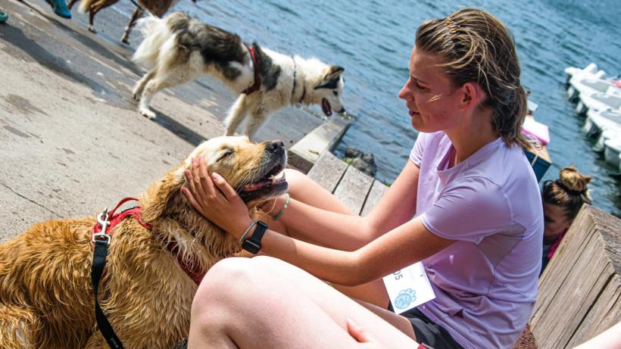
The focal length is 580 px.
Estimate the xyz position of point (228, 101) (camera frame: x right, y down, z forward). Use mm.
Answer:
(-1303, -1153, 9227)

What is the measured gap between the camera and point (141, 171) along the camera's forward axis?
16.5ft

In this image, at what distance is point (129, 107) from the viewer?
6719mm

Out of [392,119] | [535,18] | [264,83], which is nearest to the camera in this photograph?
[264,83]

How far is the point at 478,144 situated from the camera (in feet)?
8.45

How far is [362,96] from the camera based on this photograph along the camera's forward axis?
12.6 meters

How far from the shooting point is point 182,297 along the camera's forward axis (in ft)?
8.62

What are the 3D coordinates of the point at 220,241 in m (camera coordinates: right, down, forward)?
(-0.44, 0.32, 2.81)

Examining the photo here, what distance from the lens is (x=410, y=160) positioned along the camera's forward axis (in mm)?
3152

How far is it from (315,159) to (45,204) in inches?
118

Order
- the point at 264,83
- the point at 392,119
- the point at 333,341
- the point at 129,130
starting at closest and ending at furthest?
the point at 333,341 → the point at 129,130 → the point at 264,83 → the point at 392,119

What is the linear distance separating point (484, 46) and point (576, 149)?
1438 centimetres

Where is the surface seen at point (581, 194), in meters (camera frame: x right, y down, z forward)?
(2.22, 0.16, 4.78)

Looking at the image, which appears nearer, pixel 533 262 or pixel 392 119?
pixel 533 262

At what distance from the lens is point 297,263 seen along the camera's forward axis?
2605mm

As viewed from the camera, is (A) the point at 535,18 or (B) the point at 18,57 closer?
(B) the point at 18,57

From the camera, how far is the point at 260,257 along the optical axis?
85.4 inches

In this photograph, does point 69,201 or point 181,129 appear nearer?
point 69,201

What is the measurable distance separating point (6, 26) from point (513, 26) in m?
28.8

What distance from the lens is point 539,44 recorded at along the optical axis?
29.1m

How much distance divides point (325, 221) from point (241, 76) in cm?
471

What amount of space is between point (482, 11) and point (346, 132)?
297 inches

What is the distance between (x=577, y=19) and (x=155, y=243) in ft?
174
